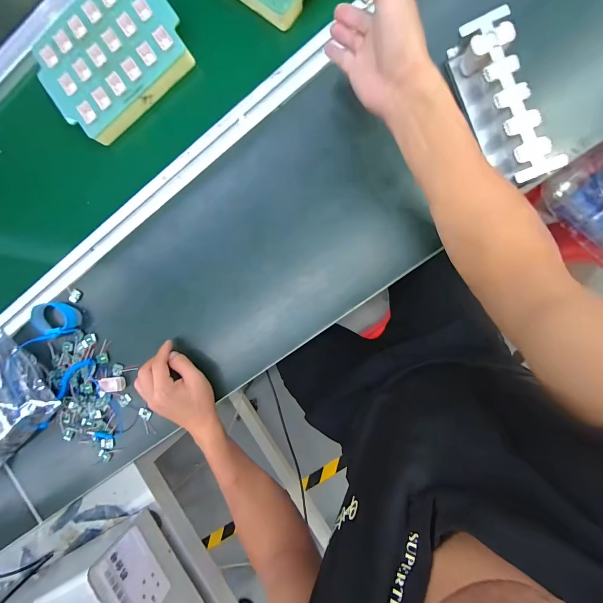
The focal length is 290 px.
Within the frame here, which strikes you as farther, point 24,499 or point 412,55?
point 24,499

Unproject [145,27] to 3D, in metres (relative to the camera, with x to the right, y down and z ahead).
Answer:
(-0.231, -0.403, 0.420)

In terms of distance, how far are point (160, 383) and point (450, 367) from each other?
409mm

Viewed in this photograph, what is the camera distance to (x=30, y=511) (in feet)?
1.652

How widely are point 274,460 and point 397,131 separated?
3.635ft

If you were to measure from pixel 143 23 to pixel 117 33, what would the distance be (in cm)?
4.2

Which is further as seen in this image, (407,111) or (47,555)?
(47,555)

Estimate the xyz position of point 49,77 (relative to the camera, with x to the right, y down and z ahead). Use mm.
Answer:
(-393, -350, 445)

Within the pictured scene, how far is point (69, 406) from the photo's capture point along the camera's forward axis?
46.7 cm

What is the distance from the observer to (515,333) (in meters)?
0.275

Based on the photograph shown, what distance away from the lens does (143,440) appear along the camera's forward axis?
461 mm

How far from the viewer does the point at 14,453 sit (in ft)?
1.616

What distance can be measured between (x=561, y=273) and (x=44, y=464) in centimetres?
79.9

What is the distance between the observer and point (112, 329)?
0.481 m

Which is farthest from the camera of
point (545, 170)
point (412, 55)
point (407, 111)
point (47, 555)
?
point (47, 555)

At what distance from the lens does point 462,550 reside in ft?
0.565

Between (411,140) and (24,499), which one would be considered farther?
(24,499)

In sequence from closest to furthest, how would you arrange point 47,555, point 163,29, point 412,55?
point 412,55 → point 163,29 → point 47,555

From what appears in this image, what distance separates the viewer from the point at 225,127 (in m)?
0.423

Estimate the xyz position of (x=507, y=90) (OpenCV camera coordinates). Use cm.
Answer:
(23.3, -23.9, 32.3)

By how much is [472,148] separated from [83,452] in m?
0.705

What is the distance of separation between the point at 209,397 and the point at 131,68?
1.655 ft

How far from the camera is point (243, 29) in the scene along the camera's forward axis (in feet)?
1.386
